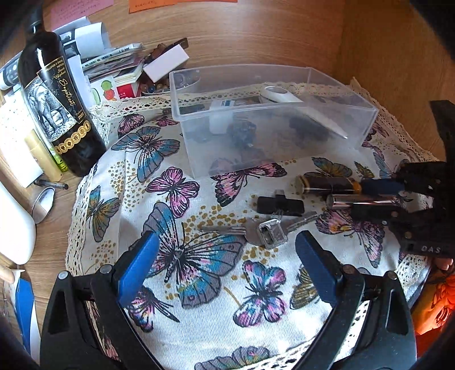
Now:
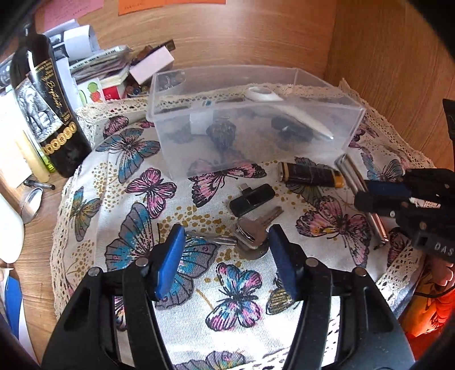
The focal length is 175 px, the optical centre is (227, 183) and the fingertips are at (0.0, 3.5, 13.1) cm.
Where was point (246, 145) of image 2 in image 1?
[265, 144]
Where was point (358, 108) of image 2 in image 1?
[371, 109]
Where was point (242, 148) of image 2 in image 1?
[261, 147]
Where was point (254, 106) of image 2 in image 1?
[275, 108]
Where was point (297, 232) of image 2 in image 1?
[317, 229]
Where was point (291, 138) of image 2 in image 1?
[308, 137]
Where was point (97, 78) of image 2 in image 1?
[111, 75]
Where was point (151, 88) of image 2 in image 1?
[170, 88]
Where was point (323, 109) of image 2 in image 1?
[338, 110]
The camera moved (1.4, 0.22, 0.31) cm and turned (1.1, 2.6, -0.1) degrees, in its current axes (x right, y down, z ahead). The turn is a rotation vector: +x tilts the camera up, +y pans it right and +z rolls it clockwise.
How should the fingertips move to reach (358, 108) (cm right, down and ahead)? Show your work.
In image 1: (371, 109)
Lens distortion: too large to triangulate
Estimated depth ≈ 16.1 cm
Right of the camera ≈ 16.9 cm
Down from the camera ≈ -9.7 cm
From the fingertips = (right, down, depth) - fingertips = (16.9, -9.7, 16.1) - (0.0, 3.5, 13.1) = (16.9, -13.2, 3.0) cm
Between the fingers? no
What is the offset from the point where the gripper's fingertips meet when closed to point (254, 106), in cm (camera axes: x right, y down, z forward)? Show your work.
In image 1: (275, 108)
Lens distortion: too large to triangulate
Estimated depth ≈ 12.6 cm
Right of the camera ≈ 2.1 cm
Down from the camera ≈ -6.0 cm
From the fingertips = (right, down, depth) - fingertips = (2.1, -6.0, 12.6) - (0.0, 3.5, 13.1) = (2.1, -9.5, -0.5) cm
Between the fingers? no
